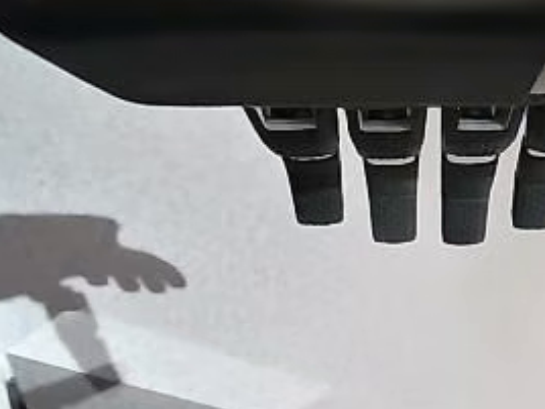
Please tell me the depth of the point at (306,255) as seen from the camera. A rough figure will do. Use a full sentence.
The z-distance from the camera to the point at (306,255) is 0.77 m.

Determine the distance from the point at (306,255) to the point at (442,397). A rough figure will do. Use a full sentence.
distance from the point at (306,255) to the point at (442,397) is roughly 0.27 m

distance from camera to the point at (171,279)? A rough figure will do. Use a full sentence.
The distance between the lens and the point at (171,279) is 0.69 m.

Are the camera and the point at (442,397) more than 1 m apart? (yes/no)
No

depth of the point at (159,336)
A rough figure will do. Use a full sentence.
The range from the camera to the point at (159,336) is 0.68 m.

Quick one: depth of the point at (383,340)? A rough figure will do. Use a full sentence.
The distance between the camera and the point at (383,340) comes out to 0.79 m.

Work out how far the point at (468,385) is from the camera's viewpoint. A rough figure will do. Use a full sentence.
From the lens, the point at (468,385) is about 0.84 m away.

Give me the range from the camera to the point at (17,318). A rough figure will do. Use a full sentence.
The distance from the camera to the point at (17,318) is 0.63 m.

